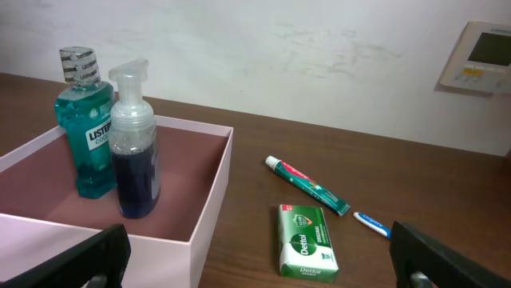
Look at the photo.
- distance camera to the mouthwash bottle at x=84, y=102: 26.6 cm.
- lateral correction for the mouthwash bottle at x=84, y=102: Left.
